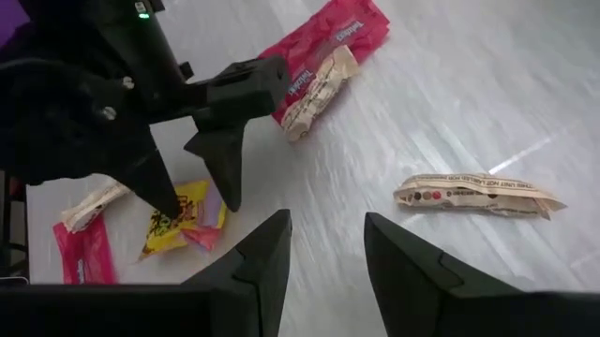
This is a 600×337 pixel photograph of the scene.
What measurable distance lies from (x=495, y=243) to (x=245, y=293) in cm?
16.7

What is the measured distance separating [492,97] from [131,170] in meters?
0.243

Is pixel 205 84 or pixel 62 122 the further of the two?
pixel 205 84

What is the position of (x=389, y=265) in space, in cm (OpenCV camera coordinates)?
(2.4, 2.6, 8.2)

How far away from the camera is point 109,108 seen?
0.441ft

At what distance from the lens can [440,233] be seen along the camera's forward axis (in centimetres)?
18.0

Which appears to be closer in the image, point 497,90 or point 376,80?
point 497,90

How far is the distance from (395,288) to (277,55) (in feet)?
0.471

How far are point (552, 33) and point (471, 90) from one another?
0.191ft

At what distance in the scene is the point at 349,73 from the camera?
0.757 feet

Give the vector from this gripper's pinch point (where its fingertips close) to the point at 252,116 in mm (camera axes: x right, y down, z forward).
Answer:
(-35, -46, 47)

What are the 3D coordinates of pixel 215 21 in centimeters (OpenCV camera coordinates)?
(-9.1, -15.8, 32.1)

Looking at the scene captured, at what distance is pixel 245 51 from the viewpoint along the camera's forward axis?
0.949 ft

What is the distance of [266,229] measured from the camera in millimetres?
87

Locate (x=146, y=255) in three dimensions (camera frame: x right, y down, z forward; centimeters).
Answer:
(-11.9, 6.6, 23.3)

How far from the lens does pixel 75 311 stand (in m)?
0.035

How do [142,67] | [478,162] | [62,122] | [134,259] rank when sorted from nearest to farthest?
[62,122], [142,67], [478,162], [134,259]

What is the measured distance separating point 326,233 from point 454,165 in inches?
3.64

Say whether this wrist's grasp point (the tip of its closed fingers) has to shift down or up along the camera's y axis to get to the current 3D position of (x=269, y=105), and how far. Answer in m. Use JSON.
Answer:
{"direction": "up", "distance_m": 0.050}

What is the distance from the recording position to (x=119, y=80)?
148mm

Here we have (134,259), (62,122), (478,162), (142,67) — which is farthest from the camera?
(134,259)

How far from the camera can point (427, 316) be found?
0.210 feet

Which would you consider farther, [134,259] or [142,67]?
[134,259]

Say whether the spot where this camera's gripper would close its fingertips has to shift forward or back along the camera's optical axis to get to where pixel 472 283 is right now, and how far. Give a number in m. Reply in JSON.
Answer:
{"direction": "back", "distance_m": 0.049}

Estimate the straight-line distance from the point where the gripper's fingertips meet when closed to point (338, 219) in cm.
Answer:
9.9

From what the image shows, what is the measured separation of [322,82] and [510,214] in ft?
0.481

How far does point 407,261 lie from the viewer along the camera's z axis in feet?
0.238
